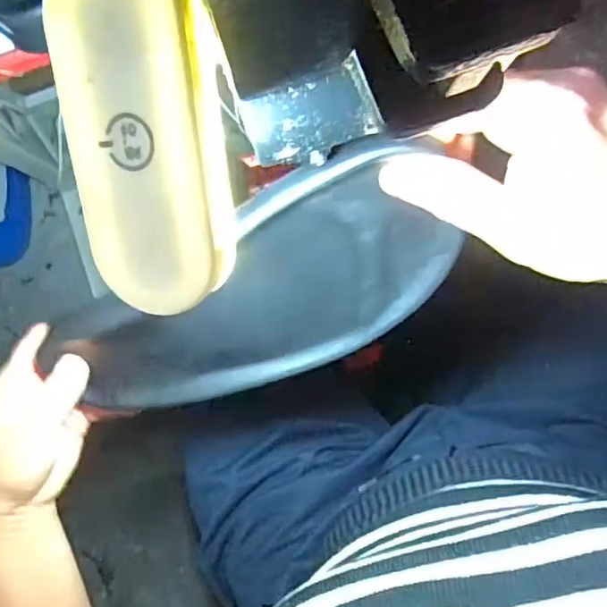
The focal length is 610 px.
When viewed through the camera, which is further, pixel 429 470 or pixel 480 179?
pixel 429 470

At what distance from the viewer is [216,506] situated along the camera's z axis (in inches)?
20.14

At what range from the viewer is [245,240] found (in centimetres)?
27.7

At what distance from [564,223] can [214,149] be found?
0.16m

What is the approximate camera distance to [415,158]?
0.812ft

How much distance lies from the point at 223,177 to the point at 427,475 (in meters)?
0.40

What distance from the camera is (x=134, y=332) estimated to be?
347 mm

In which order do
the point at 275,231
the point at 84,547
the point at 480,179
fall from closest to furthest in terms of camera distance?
1. the point at 480,179
2. the point at 275,231
3. the point at 84,547

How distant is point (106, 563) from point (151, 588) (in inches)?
3.51

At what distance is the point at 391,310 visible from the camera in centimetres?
31.2

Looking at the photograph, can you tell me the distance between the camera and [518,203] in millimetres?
242

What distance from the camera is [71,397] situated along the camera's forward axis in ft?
1.22

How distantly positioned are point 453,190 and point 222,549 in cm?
38.8

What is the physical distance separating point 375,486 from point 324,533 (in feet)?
0.18

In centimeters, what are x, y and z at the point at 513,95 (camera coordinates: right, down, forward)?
(7.6, -7.5, 22.4)

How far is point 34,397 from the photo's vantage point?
377mm

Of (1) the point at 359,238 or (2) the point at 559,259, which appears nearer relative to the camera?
(2) the point at 559,259

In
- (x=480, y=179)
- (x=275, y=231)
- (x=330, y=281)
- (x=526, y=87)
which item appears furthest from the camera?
(x=330, y=281)

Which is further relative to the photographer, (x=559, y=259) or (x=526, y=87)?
(x=559, y=259)

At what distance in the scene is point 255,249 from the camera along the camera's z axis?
0.932ft

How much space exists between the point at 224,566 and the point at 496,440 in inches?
9.90

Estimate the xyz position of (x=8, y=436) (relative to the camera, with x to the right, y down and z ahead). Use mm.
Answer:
(-183, 82, 369)

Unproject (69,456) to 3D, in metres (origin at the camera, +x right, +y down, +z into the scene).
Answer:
(-0.161, 0.105, 0.413)
